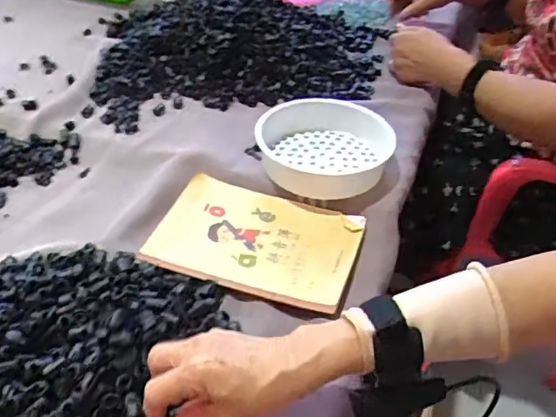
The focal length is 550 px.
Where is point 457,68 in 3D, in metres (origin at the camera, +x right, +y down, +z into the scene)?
(0.285, -0.221, 0.864)

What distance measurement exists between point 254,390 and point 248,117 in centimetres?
45.8

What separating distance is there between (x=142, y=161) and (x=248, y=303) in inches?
10.34

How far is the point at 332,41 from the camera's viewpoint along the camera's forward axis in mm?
949

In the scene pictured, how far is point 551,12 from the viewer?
0.773 metres

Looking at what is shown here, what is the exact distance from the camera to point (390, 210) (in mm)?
624

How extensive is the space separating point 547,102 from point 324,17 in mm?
475

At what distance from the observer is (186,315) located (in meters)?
0.493

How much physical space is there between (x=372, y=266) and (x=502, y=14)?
844mm

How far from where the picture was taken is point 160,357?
0.420 meters

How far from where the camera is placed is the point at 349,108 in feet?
2.373

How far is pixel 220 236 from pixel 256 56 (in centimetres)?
35.1

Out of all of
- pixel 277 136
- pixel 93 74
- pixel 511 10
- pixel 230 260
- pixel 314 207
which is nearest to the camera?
pixel 230 260

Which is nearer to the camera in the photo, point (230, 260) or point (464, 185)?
point (230, 260)

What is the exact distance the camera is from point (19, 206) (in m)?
0.626

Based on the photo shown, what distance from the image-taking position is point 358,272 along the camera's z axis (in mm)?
556

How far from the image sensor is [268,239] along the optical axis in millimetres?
594

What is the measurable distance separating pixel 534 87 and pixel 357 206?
322mm

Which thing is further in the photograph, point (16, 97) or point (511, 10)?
point (511, 10)

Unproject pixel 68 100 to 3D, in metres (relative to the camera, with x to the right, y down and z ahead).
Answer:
(-0.294, -0.152, 0.768)

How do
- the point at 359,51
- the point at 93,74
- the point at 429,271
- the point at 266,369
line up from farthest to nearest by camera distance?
the point at 359,51
the point at 429,271
the point at 93,74
the point at 266,369

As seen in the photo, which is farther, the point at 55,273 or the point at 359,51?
the point at 359,51

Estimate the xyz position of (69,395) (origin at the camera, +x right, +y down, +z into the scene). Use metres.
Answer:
(-0.154, 0.138, 0.403)
